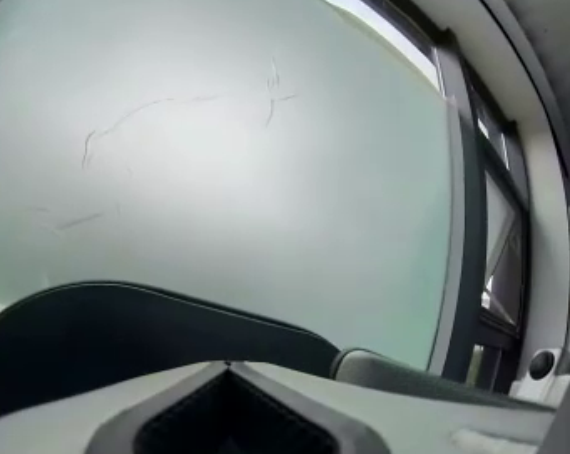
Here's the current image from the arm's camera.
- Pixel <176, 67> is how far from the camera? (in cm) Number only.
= 45
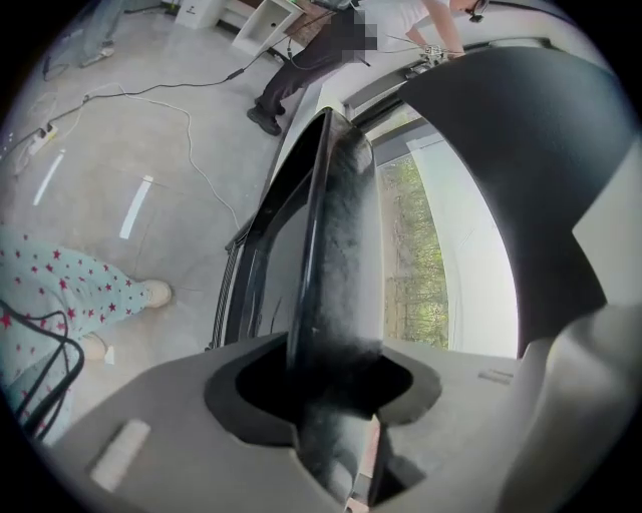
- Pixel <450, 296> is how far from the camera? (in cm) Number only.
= 39
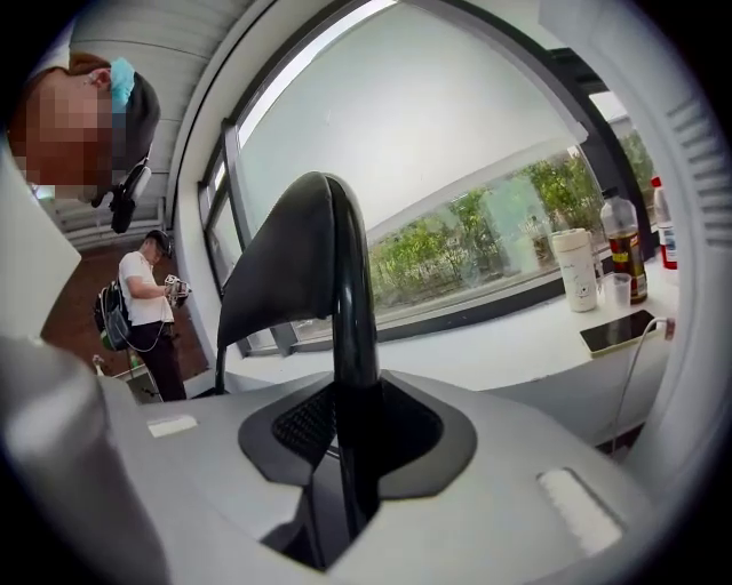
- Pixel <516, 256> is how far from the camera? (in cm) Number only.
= 45
